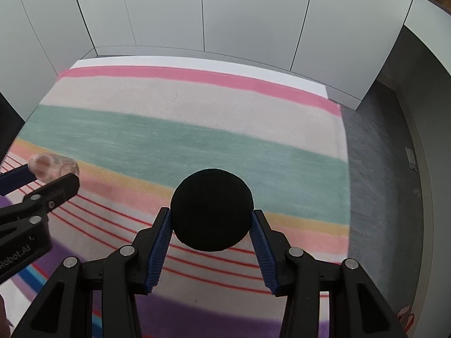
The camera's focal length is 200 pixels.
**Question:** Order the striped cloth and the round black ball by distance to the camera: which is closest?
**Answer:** the round black ball

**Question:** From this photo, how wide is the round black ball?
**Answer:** roughly 5.0cm

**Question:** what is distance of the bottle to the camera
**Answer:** roughly 12.9cm

